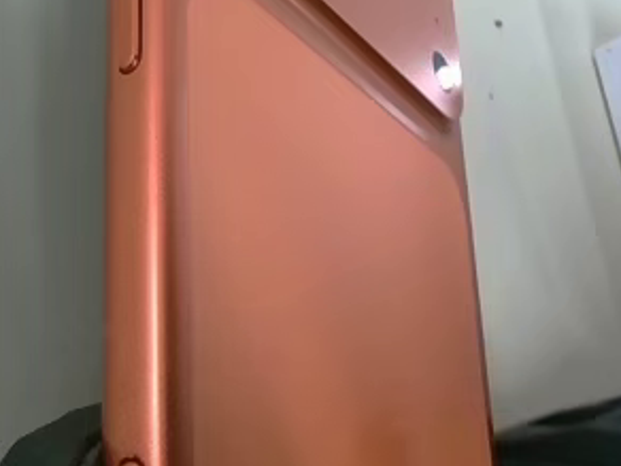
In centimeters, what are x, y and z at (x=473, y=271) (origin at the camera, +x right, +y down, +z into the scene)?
(2.8, 0.7, 14.2)

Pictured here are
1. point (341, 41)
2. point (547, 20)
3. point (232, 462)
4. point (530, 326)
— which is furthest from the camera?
point (547, 20)

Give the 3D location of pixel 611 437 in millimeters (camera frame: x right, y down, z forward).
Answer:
(48, 33, 128)

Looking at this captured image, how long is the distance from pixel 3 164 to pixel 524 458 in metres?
0.090

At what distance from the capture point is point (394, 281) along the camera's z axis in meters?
0.122

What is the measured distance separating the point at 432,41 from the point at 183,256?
0.271ft

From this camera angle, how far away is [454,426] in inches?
4.81

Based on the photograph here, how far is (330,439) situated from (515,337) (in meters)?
0.071

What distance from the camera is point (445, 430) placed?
0.394 ft

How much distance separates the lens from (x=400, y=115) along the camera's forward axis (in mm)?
137

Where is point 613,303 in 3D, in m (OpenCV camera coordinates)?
(0.071, 0.016, 0.190)

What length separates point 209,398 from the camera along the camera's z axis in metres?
0.084

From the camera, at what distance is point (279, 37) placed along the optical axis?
0.114 m

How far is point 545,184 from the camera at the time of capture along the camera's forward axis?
7.24 inches

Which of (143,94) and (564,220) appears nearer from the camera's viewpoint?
(143,94)

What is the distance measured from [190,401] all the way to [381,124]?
6.4 cm

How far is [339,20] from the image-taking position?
0.127 meters

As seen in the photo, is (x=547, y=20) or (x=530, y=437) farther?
(x=547, y=20)

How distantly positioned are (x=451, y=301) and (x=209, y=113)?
0.054 metres

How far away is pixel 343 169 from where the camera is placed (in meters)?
0.120

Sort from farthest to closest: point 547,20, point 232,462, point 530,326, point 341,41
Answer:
point 547,20, point 530,326, point 341,41, point 232,462

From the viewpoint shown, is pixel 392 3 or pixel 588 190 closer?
pixel 392 3
